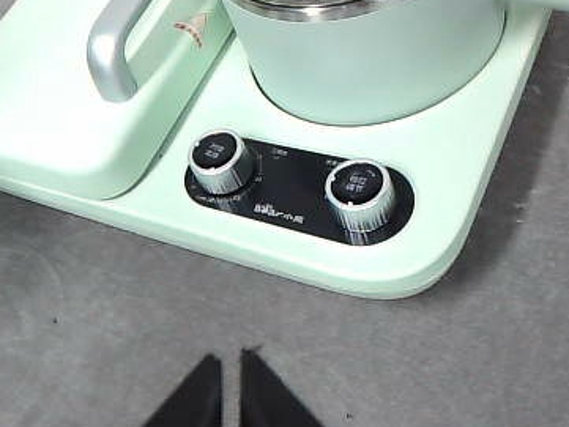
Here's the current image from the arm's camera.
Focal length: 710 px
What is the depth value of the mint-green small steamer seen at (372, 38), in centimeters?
around 34.8 cm

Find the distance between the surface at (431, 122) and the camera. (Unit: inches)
around 15.4 in

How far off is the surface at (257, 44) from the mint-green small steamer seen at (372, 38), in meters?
around 0.065 m

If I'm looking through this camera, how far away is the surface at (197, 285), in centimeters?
around 43.8 cm

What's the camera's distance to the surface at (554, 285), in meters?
around 0.384 m

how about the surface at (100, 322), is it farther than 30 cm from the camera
yes

